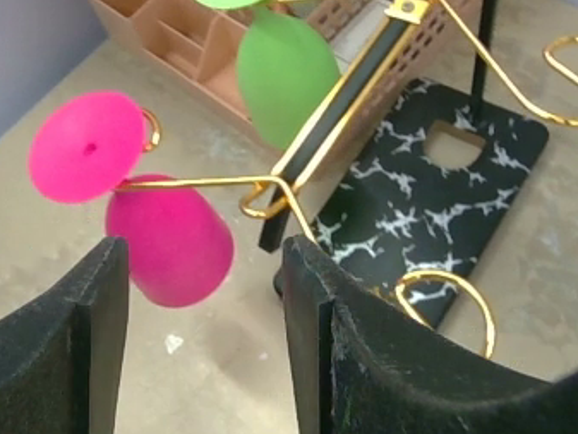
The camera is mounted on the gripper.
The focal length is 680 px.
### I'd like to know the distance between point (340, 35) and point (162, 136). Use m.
They're about 0.216 metres apart.

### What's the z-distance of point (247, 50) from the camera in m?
That's 0.487 metres.

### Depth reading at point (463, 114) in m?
About 0.654 metres from the camera.

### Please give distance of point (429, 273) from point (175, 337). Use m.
It comes to 0.232 metres.

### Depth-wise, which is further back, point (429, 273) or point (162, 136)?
That's point (162, 136).

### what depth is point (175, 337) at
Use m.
Somewhere near 0.619 metres.

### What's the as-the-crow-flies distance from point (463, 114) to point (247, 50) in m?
My estimate is 0.257 metres.

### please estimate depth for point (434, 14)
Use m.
Close to 0.675 metres.

